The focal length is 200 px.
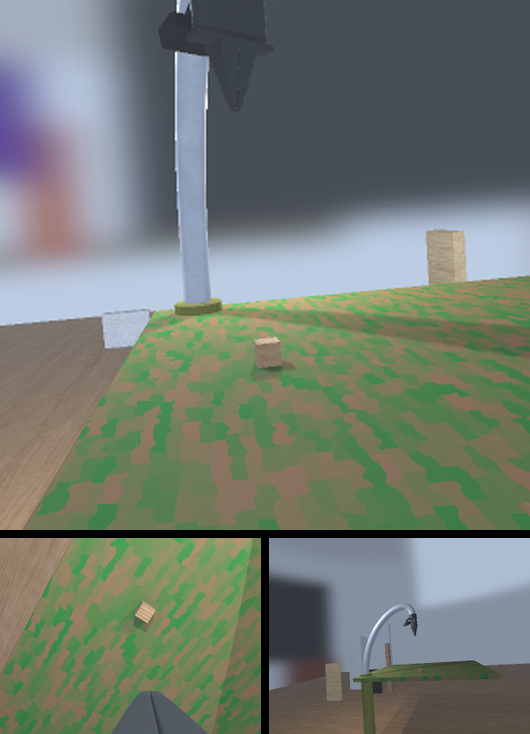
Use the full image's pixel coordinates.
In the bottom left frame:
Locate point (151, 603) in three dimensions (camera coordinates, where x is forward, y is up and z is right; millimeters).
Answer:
(372, 62, 40)

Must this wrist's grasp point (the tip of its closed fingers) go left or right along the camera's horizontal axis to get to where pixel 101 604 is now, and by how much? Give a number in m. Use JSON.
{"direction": "left", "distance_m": 0.064}

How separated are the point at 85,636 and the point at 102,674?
0.091 meters

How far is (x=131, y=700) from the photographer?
44.0cm

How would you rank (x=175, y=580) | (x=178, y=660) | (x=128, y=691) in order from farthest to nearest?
(x=128, y=691)
(x=178, y=660)
(x=175, y=580)

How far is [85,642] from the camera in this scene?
0.400 meters

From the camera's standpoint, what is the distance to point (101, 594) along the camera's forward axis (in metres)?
0.369

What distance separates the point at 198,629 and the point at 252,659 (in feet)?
0.428

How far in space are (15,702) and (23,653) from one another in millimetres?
128

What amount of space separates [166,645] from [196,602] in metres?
0.101

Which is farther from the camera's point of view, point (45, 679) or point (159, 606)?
point (45, 679)

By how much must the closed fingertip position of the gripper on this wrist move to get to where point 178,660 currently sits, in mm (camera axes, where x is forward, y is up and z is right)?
(306, -21, 89)

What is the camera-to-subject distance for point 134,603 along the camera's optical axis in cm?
37.3

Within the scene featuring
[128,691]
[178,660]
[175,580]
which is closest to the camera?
[175,580]

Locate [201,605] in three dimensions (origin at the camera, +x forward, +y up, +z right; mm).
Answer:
(371, 56, 133)

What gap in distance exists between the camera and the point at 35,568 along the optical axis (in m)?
0.935

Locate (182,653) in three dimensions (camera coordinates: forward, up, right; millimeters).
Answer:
(402, -35, 106)

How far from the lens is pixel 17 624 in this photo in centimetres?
102.4

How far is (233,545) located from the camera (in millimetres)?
337

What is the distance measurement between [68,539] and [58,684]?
28.42 inches

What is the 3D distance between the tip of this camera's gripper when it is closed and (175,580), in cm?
29.7

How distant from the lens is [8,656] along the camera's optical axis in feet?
3.555

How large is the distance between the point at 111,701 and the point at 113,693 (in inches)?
0.86

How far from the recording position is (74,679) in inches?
16.82

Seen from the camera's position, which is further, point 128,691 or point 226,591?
point 128,691

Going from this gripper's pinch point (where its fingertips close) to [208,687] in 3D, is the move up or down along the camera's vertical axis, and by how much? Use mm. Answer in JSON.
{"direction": "down", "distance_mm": 81}
